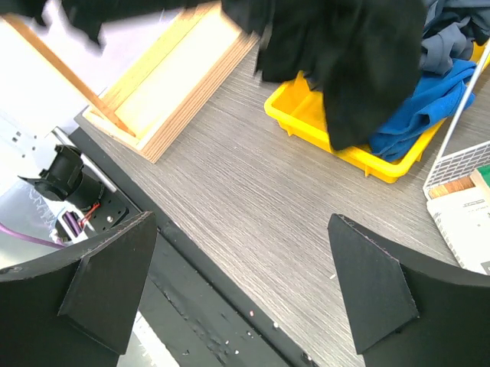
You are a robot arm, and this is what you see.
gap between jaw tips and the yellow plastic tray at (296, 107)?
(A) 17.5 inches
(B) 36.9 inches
(A) 17.5 inches
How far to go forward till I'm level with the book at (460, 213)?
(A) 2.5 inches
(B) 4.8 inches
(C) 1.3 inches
(B) 4.8 inches
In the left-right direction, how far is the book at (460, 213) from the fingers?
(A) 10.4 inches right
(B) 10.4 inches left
(A) 10.4 inches right
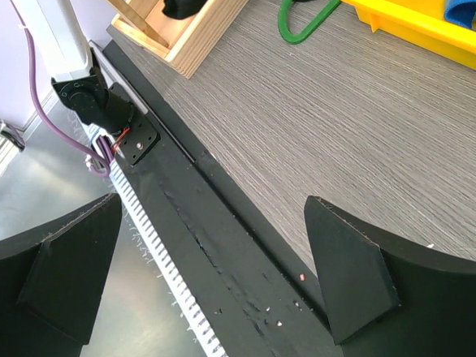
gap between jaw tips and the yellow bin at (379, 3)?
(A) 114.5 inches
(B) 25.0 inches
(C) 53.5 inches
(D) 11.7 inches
(D) 11.7 inches
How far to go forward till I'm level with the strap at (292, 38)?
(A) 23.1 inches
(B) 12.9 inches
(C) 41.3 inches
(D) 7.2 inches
(B) 12.9 inches
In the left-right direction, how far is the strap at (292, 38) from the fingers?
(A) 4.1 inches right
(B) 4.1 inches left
(A) 4.1 inches right
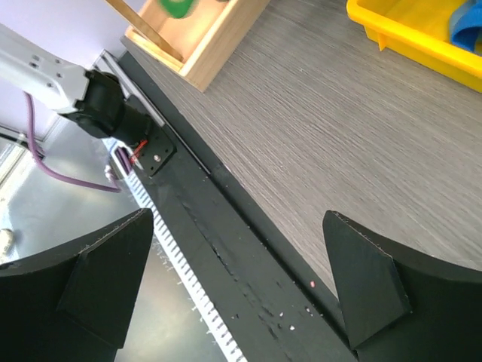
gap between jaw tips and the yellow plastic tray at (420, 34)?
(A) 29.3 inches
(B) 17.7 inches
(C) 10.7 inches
(C) 10.7 inches
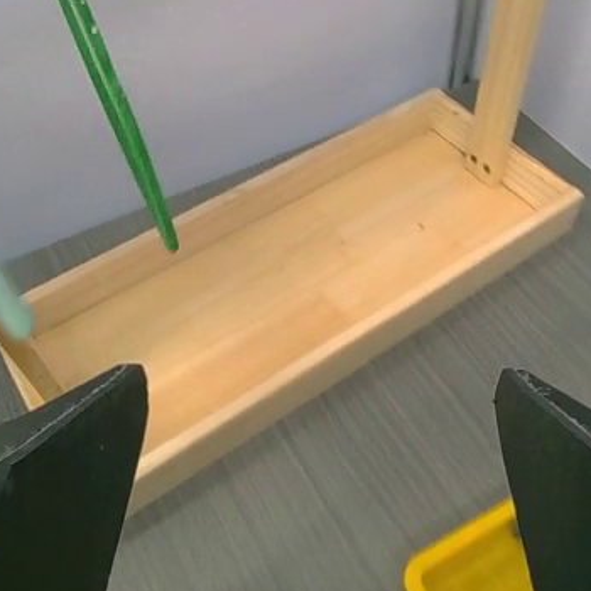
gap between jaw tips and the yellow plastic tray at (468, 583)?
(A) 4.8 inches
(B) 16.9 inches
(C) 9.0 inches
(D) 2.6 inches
(B) 16.9 inches
